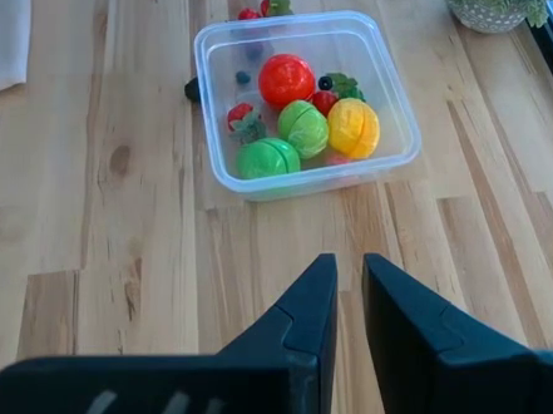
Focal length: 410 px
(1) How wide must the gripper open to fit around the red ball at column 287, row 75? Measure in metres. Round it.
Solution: About 0.05 m.
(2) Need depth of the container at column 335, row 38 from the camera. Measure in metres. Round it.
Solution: About 0.41 m.
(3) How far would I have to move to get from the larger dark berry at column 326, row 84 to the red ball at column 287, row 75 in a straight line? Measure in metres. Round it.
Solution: About 0.04 m.
